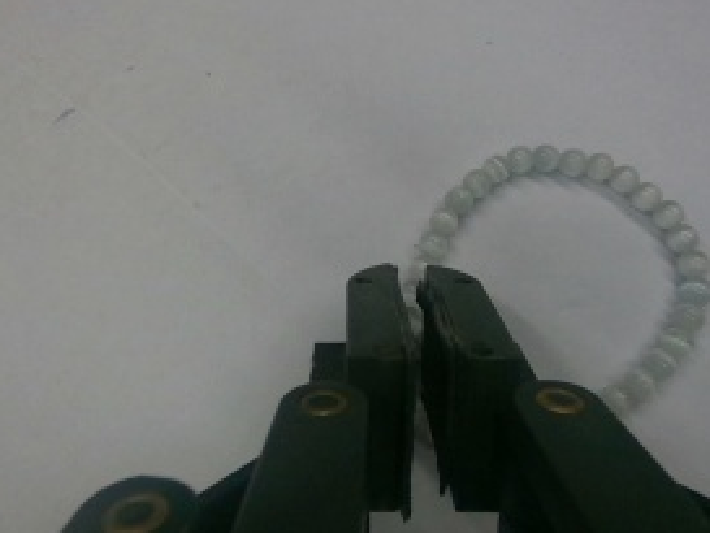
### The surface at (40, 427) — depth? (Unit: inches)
4.4 inches.

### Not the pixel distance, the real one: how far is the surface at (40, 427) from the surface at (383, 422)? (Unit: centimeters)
7.4 centimeters.

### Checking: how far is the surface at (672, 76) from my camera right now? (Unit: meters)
0.132 meters.

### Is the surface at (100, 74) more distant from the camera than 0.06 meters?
Yes.

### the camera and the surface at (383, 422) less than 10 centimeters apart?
Yes.

